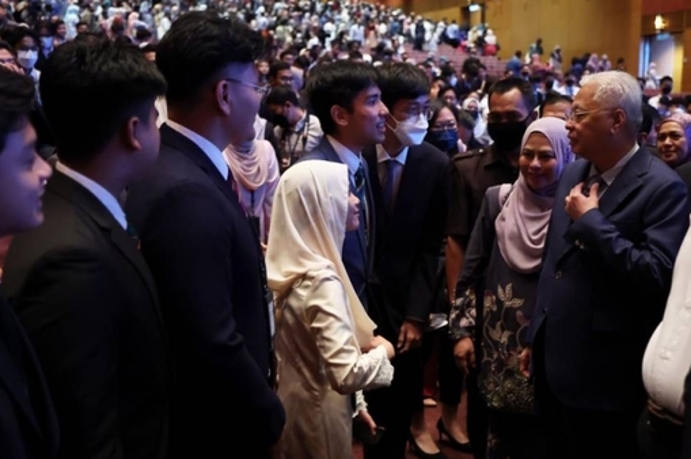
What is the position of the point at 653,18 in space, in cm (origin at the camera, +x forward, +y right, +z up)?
(2226, 951, 651)

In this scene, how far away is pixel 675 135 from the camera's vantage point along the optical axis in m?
3.91

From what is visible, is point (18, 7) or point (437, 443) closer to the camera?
point (437, 443)

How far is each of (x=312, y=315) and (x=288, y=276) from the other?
0.14 metres

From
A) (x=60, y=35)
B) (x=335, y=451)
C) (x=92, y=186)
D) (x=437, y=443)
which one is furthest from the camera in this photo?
(x=60, y=35)

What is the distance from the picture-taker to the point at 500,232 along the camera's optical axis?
103 inches

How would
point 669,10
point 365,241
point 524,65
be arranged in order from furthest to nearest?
point 669,10 > point 524,65 > point 365,241

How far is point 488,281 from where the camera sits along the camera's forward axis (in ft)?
8.76

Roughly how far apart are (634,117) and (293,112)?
10.8 feet

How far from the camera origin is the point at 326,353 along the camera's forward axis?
78.4 inches

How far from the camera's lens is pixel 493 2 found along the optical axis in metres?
30.4

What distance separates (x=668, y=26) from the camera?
71.1ft

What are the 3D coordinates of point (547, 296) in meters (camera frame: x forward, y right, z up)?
(2.29, 0.65, -0.21)

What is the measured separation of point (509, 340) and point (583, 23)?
25588 mm

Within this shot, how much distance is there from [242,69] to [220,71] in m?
0.06

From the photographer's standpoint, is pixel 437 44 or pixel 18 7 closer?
pixel 18 7

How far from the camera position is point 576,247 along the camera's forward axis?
2223mm

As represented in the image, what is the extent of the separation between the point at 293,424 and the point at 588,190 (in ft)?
3.84

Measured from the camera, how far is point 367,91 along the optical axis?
8.51 feet

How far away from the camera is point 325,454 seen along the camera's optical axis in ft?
6.81

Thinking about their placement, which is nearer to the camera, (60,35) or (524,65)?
(60,35)

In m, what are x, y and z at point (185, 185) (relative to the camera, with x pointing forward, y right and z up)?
(1.62, -0.36, 0.10)

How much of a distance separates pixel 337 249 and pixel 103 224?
0.83 metres
